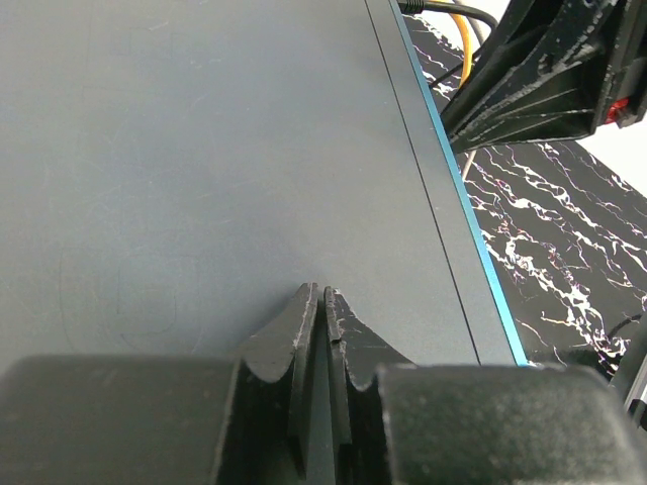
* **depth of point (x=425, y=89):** 20.9 cm.
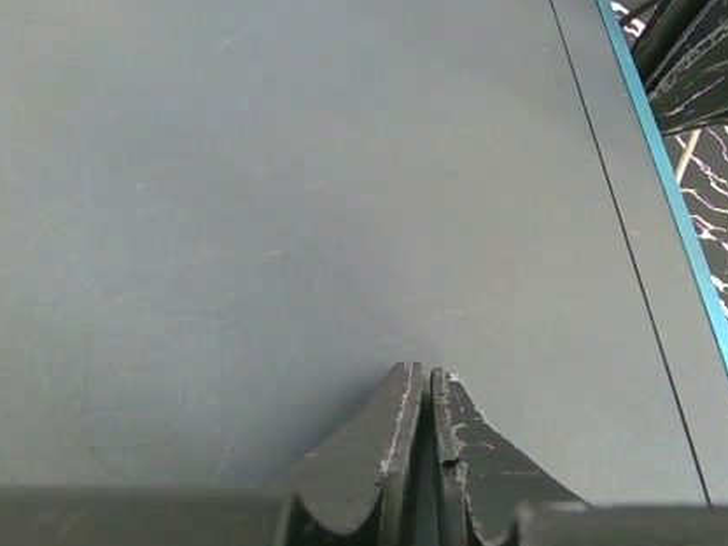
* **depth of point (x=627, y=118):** 19.0 cm.
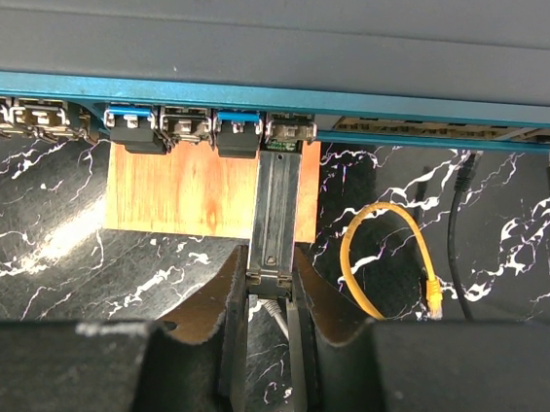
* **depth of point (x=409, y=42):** 10.1 cm.
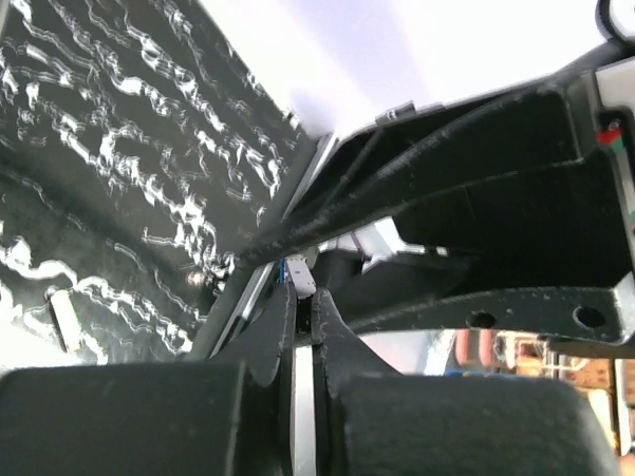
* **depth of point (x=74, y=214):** 39.6 cm.
